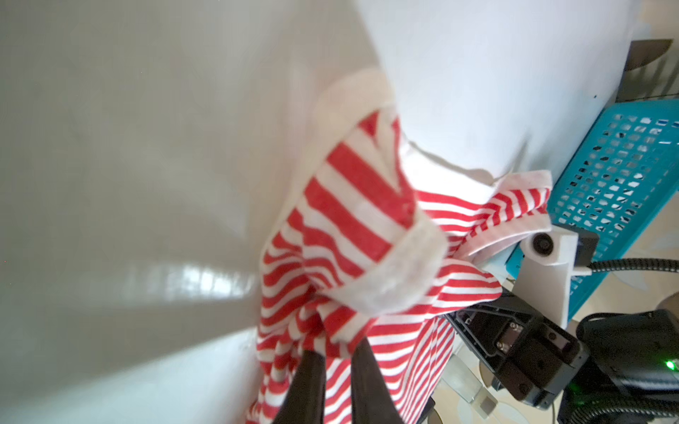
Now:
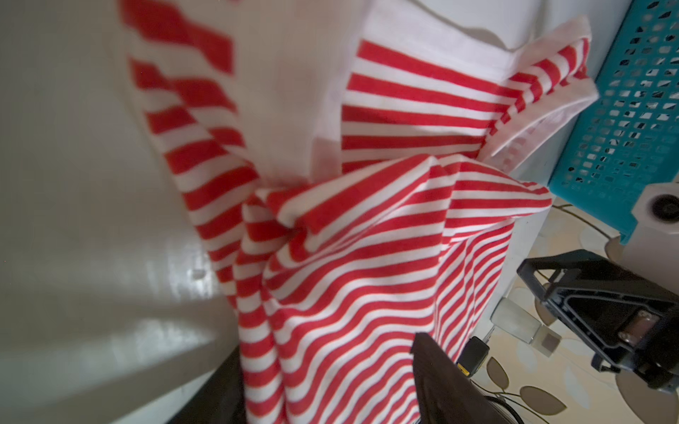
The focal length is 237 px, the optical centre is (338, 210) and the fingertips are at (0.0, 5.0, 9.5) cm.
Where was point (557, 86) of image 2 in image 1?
[524, 214]
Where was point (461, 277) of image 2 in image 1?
[428, 347]
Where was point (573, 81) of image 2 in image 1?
[536, 213]
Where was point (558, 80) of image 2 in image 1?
[526, 210]
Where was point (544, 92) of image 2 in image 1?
[514, 216]
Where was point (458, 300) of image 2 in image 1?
[423, 367]
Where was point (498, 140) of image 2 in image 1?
[475, 243]
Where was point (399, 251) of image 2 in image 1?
[392, 335]
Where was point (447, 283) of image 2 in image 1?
[418, 353]
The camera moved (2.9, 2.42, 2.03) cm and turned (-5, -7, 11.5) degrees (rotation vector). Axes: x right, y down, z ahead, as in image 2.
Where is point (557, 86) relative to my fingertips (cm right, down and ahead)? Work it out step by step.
In image 1: (524, 214)
Lens distortion: small, but non-square pixels can throw off triangulation
Estimated depth ≈ 13.5 cm
Right of the camera ≈ 12.5 cm
Down from the camera ≈ -6.7 cm
From the fingertips = (right, down, depth) - fingertips = (12.5, -6.7, 13.5) - (0.0, 5.0, 9.5) = (12.5, -11.7, 4.0) cm
Would closing now pinch that exact spot? no
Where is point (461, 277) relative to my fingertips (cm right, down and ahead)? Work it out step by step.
In image 1: (428, 347)
Lens distortion: small, but non-square pixels can throw off triangulation
Estimated depth ≈ 16.1 cm
Right of the camera ≈ 8.4 cm
Down from the camera ≈ 4.2 cm
From the fingertips = (right, down, depth) - fingertips = (8.4, 4.2, 16.1) - (0.0, 5.0, 9.5) = (8.4, -0.8, 6.6) cm
Would closing now pinch that exact spot? no
